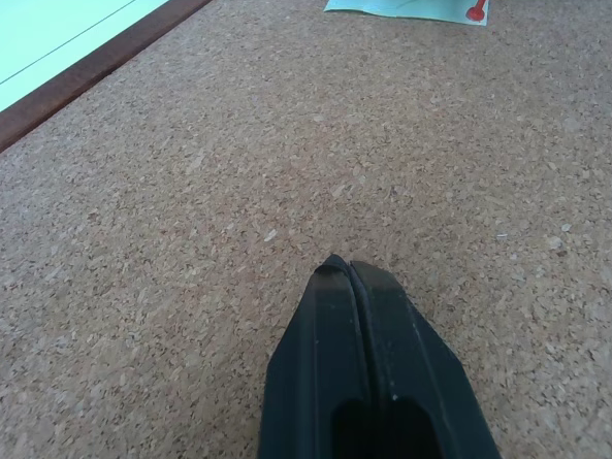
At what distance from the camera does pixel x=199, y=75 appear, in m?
0.169 m
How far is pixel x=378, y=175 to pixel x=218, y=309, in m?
0.063 m
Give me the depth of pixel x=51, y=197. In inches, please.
5.2 in
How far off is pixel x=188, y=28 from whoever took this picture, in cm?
19.6 cm
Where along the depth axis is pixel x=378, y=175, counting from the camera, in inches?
5.1 in
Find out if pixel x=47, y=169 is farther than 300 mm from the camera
no
